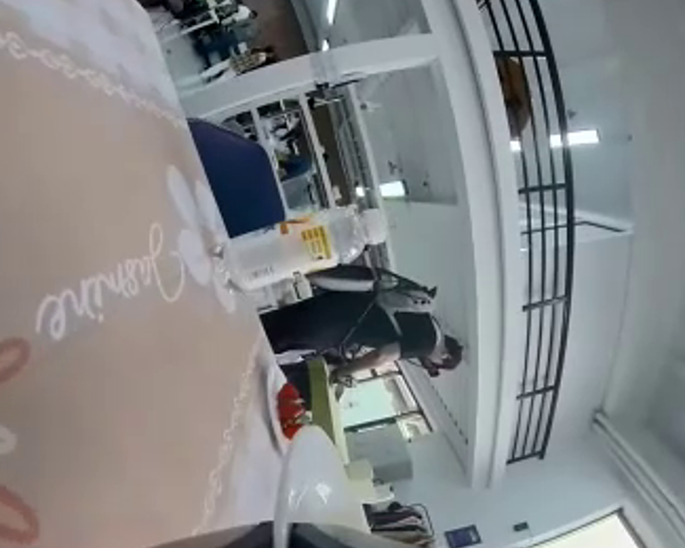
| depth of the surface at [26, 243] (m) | 0.10 |
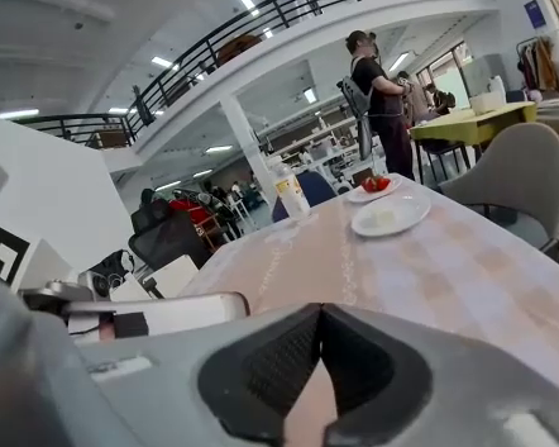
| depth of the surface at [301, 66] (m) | 2.76 |
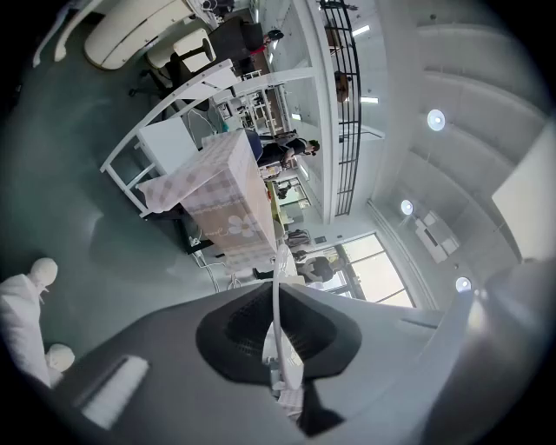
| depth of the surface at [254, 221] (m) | 0.61 |
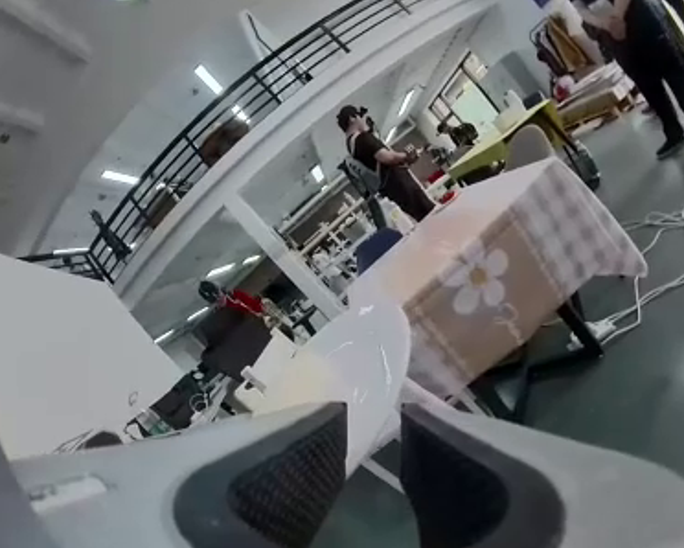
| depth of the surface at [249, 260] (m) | 5.73 |
